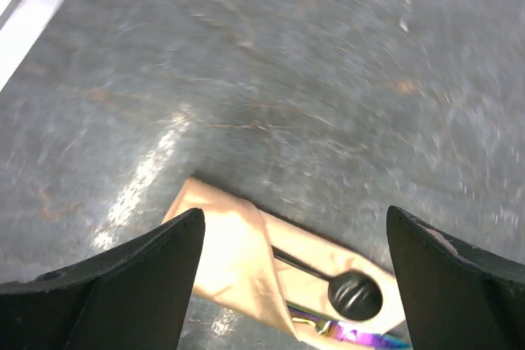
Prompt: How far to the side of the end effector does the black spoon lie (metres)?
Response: Looks like 0.056 m to the right.

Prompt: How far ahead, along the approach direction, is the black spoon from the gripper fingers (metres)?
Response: Looks like 0.026 m.

